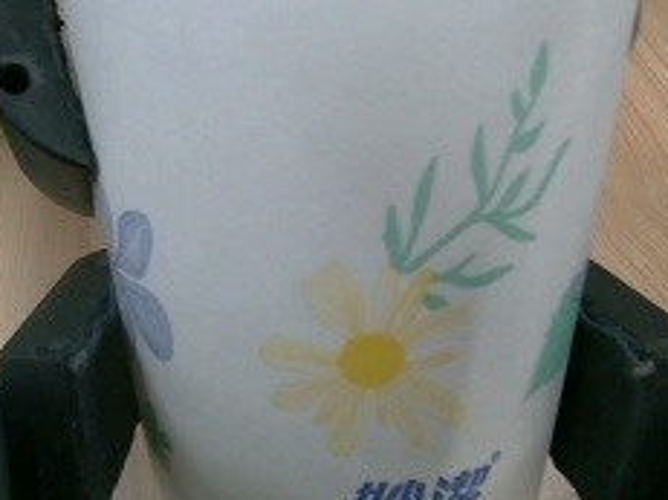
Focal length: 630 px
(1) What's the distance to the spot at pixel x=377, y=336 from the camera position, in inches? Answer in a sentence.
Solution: The spot at pixel x=377, y=336 sits 2.5 inches from the camera.
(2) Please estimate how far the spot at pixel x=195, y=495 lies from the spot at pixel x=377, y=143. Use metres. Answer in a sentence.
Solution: Measured in 3D, the distance from the spot at pixel x=195, y=495 to the spot at pixel x=377, y=143 is 0.052 metres.
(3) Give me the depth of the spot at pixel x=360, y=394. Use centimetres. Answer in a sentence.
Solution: The spot at pixel x=360, y=394 sits 6.5 centimetres from the camera.
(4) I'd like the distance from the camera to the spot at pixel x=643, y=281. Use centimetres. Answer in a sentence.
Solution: The depth of the spot at pixel x=643, y=281 is 22.2 centimetres.
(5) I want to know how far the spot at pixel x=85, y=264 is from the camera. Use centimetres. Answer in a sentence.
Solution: The spot at pixel x=85, y=264 is at a depth of 8.7 centimetres.
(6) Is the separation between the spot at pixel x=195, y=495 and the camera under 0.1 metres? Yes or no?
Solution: yes
